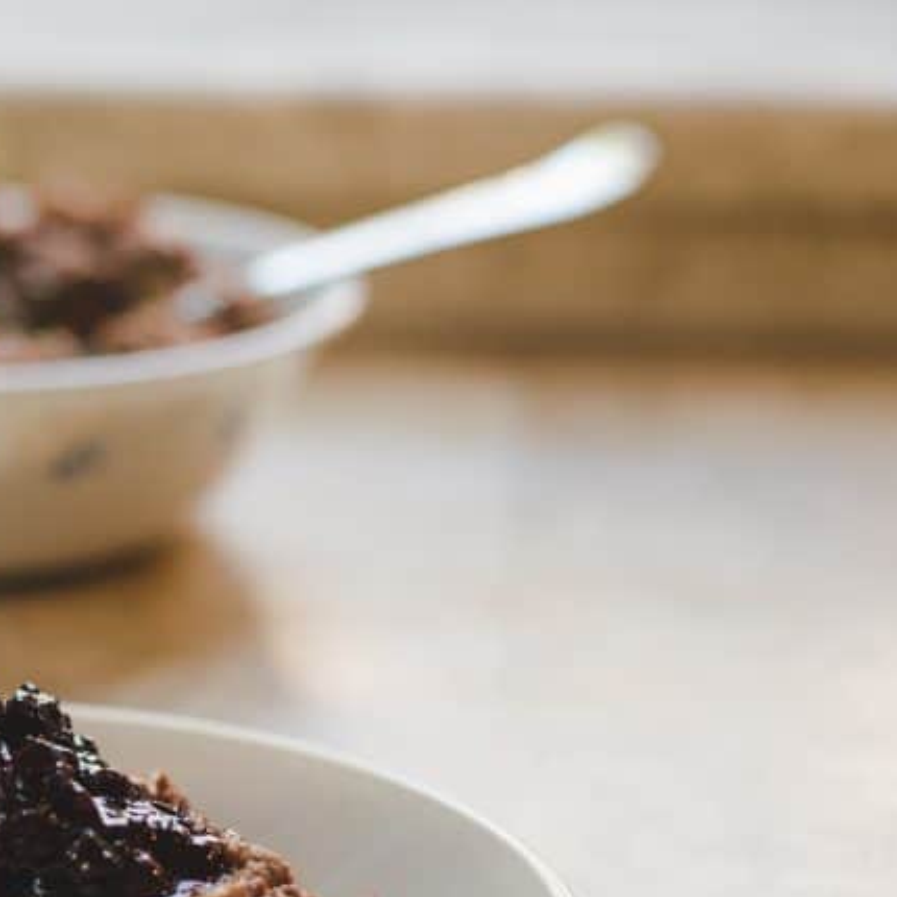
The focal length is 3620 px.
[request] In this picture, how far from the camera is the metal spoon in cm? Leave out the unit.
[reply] 75.5
